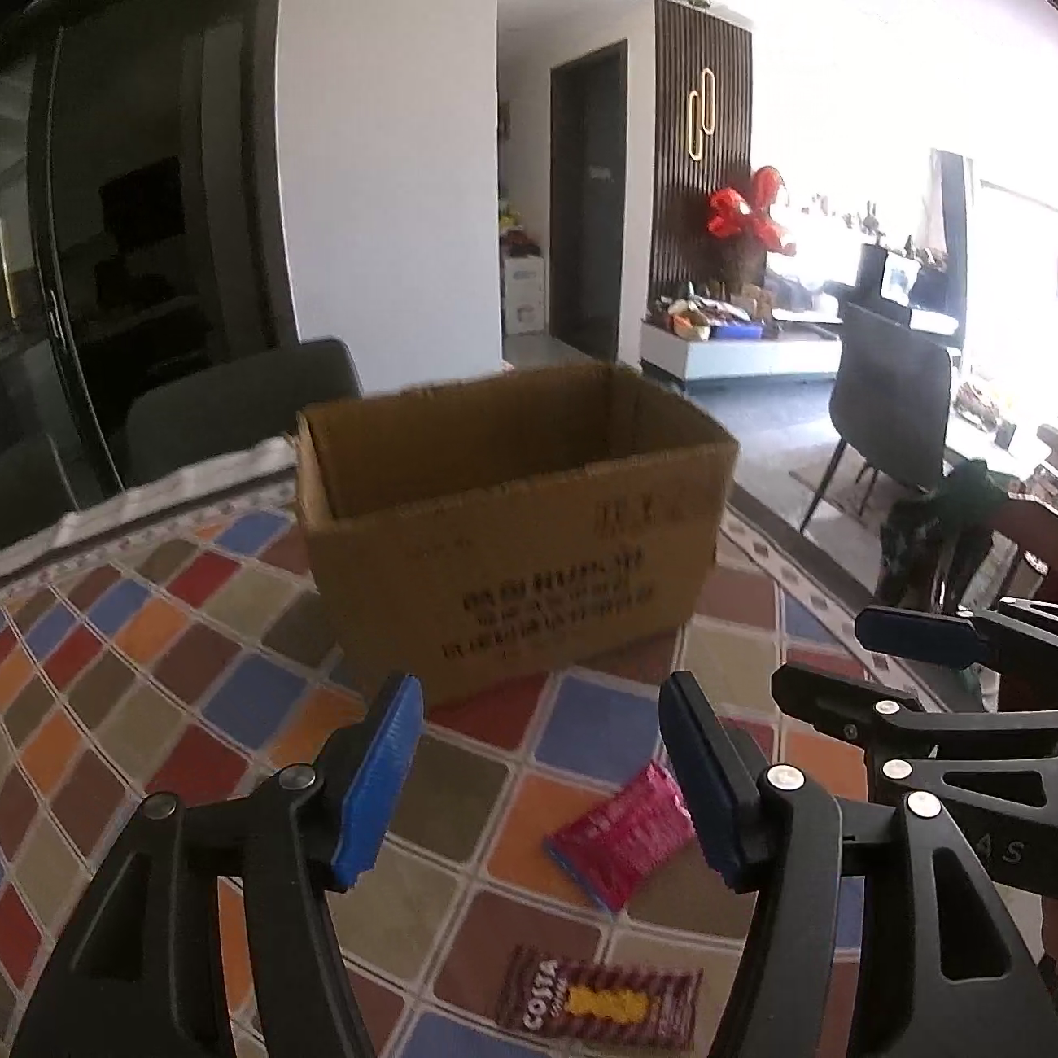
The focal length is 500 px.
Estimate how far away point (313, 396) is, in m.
0.63
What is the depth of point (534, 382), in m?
0.34
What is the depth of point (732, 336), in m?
2.17
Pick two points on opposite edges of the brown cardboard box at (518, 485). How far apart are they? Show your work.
Actual size ≈ 19.8 cm
Edge pixels: (500, 375), (549, 667)
Size in pixels = √((549 - 500)² + (667 - 375)²) = 296 px
